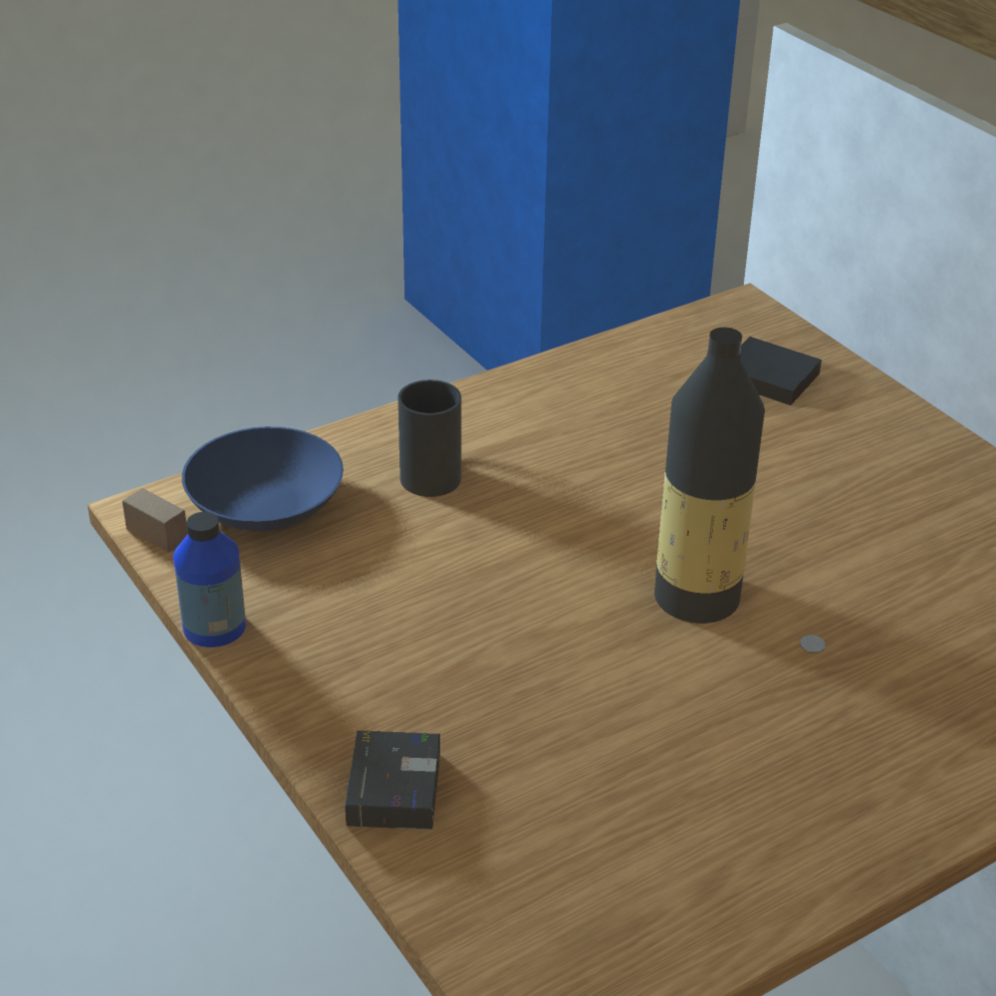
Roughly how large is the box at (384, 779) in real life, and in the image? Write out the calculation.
Real span ≈ 7.6 cm
Endpoints: (350, 778), (436, 781)
Span in the image = √((436 - 350)² + (781 - 778)²) = 86 px
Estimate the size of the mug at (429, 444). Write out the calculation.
Real span ≈ 12.8 cm
Endpoints: (429, 379), (429, 496)
Span in the image = 496 - 379 = 117 px
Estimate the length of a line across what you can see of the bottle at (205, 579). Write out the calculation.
Real span ≈ 6.1 cm
Endpoints: (176, 583), (240, 575)
Span in the image = √((240 - 176)² + (583 - 575)²) = 64 px
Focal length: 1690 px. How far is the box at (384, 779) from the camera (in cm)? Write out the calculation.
Distance = focal length · real span / span in the image = 1690 · 7.6 / 86 = 149.3 cm
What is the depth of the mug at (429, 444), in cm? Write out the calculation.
Distance = focal length · real span / span in the image = 1690 · 12.8 / 117 = 184.9 cm
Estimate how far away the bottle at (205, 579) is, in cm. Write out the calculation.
Distance = focal length · real span / span in the image = 1690 · 6.1 / 64 = 161.1 cm
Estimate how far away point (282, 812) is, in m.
2.730
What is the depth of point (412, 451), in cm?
183.1
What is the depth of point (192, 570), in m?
1.606
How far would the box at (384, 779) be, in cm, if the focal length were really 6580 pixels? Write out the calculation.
Distance = focal length · real span / span in the image = 6580 · 7.6 / 86 = 581.5 cm
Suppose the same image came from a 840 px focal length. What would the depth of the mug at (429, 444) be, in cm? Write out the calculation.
Distance = focal length · real span / span in the image = 840 · 12.8 / 117 = 91.9 cm
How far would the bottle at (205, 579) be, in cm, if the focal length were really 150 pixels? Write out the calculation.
Distance = focal length · real span / span in the image = 150 · 6.1 / 64 = 14.3 cm
